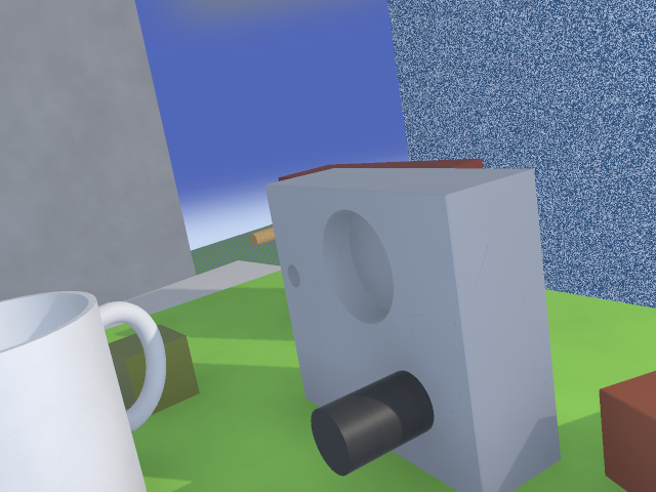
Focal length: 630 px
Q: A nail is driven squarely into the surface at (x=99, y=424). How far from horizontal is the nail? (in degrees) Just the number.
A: 0
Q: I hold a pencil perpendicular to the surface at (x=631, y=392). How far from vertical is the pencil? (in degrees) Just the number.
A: 0
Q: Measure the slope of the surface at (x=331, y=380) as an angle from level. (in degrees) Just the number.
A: 90
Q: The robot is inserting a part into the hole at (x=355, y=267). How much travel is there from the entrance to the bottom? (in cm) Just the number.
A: 1.5
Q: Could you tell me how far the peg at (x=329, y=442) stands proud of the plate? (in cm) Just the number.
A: 4.0
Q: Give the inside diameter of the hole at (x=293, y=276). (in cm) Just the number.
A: 1.2
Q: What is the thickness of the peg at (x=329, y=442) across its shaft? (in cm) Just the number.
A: 2.6
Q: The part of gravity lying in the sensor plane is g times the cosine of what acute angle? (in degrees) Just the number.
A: 13
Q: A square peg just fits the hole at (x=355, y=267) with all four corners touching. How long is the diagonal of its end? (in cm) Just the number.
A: 4.9
